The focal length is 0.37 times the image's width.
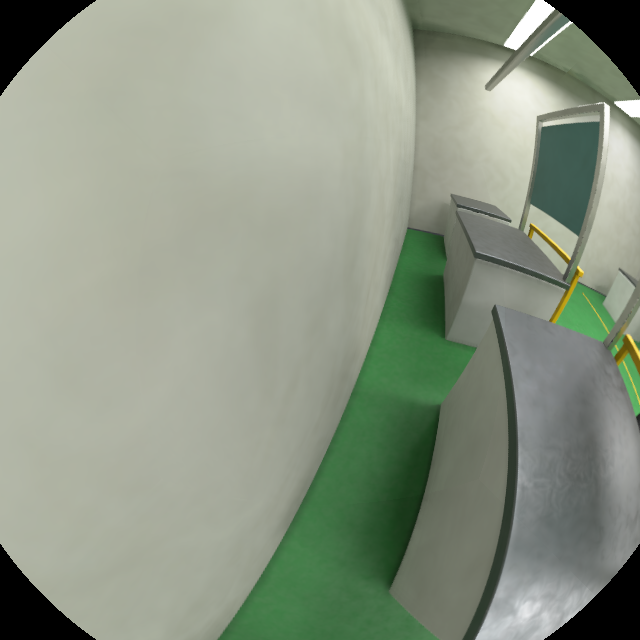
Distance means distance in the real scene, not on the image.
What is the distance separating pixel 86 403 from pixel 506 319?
117.3 centimetres

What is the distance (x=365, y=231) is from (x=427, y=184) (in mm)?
3713

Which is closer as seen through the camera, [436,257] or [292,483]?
[292,483]

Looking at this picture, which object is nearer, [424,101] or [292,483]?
[292,483]

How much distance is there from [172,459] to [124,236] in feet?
0.769

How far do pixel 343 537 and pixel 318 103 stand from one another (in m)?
1.585

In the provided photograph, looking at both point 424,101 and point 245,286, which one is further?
point 424,101

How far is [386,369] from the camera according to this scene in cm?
166.4

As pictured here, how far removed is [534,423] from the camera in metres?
0.435

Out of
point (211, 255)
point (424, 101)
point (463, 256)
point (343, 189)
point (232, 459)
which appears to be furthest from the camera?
point (424, 101)

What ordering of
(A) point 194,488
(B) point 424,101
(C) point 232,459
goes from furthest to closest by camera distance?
(B) point 424,101, (C) point 232,459, (A) point 194,488

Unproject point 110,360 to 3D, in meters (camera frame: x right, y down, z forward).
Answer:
(-0.160, 0.031, 0.128)

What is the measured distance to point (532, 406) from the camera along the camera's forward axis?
1.564 feet

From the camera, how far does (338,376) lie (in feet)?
3.124

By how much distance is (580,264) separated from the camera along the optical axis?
8.307 ft

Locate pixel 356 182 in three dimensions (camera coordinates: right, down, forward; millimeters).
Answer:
(102, -383, 574)

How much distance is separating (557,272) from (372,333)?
166.2cm

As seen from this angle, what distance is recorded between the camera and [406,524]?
0.849 m

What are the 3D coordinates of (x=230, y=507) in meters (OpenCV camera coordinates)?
(-0.174, 0.365, 0.332)

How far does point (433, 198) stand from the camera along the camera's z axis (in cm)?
347.6

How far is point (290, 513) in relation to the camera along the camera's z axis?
32.59 inches

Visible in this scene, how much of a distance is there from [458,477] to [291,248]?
3.346ft

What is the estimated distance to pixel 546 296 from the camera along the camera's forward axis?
46.21 inches
